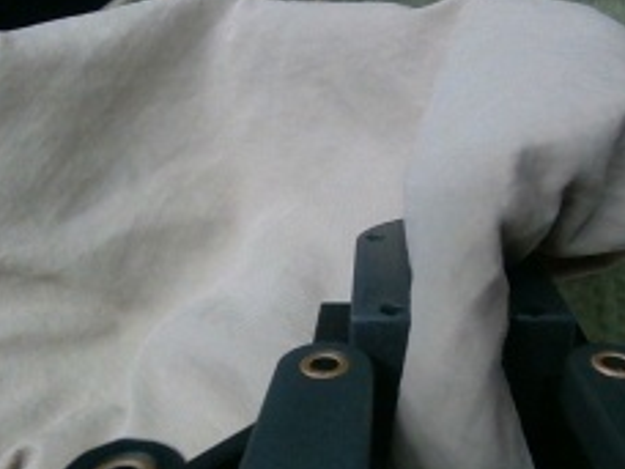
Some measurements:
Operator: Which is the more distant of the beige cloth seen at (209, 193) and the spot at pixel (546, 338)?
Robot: the beige cloth seen at (209, 193)
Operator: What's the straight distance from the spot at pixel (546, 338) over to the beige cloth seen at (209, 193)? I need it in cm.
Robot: 12.0 centimeters
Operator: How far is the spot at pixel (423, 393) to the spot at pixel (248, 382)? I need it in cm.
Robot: 6.0 centimeters
